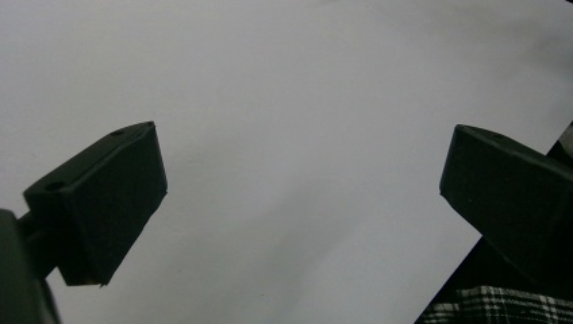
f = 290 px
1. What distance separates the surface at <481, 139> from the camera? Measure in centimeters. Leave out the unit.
8.0
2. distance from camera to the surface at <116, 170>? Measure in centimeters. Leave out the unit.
6.9
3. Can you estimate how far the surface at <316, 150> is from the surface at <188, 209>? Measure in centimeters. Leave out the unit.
9.8
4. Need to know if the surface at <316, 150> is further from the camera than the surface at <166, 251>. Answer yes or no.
Yes.
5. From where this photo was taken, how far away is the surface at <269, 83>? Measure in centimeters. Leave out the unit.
25.3
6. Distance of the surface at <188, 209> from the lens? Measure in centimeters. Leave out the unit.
17.7
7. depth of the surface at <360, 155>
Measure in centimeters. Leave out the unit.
22.0
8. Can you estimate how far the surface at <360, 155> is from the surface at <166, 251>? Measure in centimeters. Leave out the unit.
14.5
